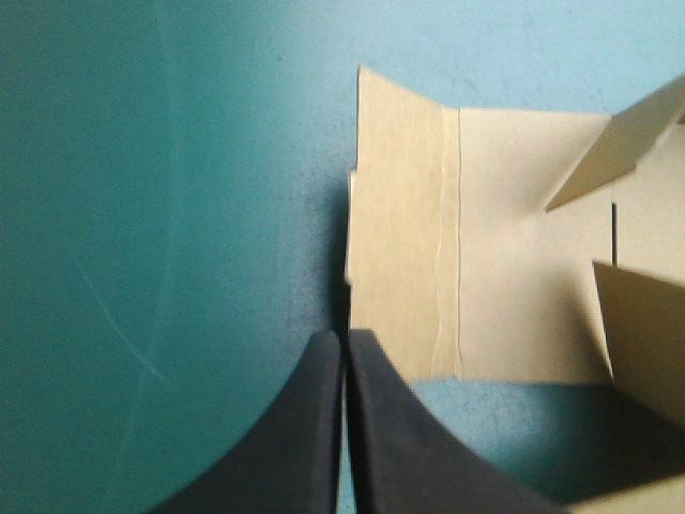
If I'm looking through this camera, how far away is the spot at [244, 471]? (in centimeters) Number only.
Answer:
6.7
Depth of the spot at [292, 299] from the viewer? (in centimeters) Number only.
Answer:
33.1
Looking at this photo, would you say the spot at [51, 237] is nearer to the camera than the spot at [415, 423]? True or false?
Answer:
false
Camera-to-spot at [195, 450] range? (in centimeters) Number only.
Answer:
30.4
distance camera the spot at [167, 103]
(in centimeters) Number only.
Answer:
35.6
